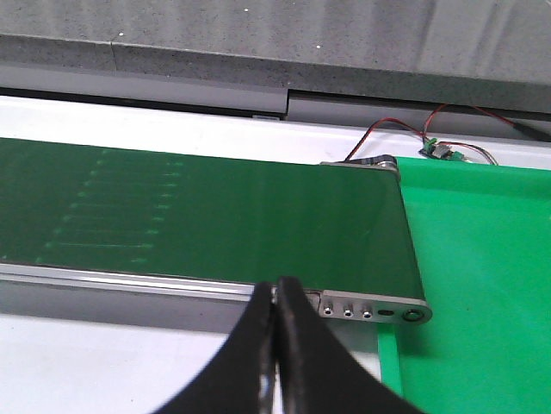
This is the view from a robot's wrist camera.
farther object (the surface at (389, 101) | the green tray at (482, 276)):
The surface at (389, 101)
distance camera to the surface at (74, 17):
0.533 m
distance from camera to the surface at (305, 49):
0.504 m
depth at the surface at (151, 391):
0.306 m
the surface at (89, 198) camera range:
0.351 m
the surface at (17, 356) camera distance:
0.321 m
